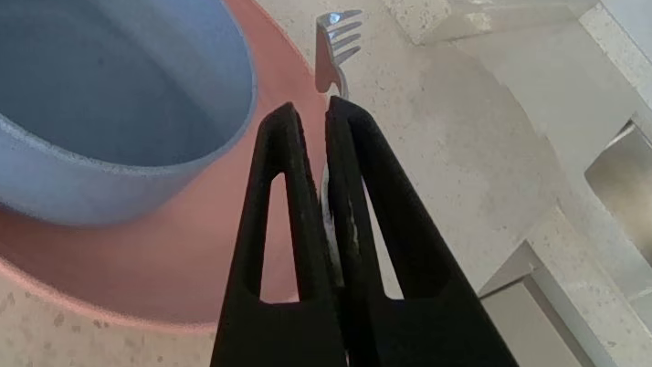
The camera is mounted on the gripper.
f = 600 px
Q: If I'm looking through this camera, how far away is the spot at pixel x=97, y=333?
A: 197mm
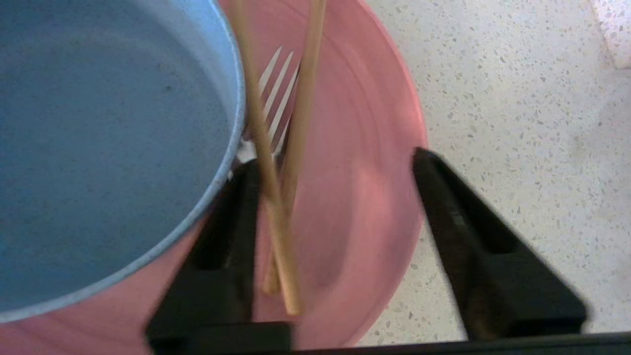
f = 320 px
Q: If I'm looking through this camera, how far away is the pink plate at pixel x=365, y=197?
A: 164mm
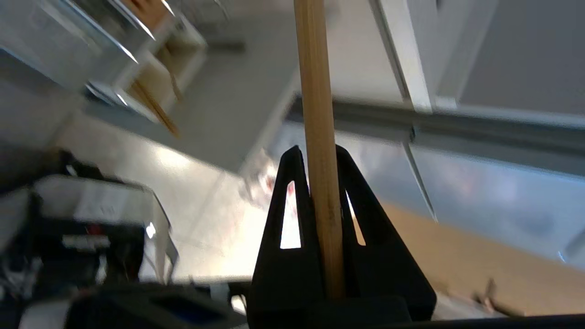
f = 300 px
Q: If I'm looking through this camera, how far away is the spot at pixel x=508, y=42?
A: 632mm
